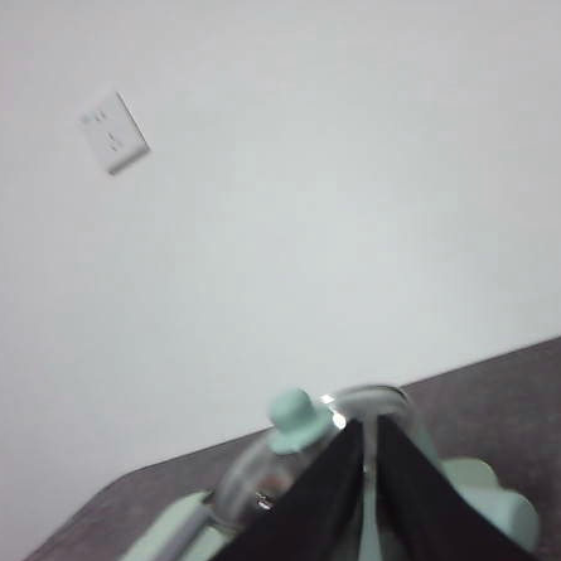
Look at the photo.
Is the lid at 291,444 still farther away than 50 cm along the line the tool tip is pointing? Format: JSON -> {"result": false}
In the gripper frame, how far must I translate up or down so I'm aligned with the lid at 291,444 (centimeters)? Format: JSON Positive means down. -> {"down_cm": 15.7}
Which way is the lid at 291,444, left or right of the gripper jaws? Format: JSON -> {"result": "left"}
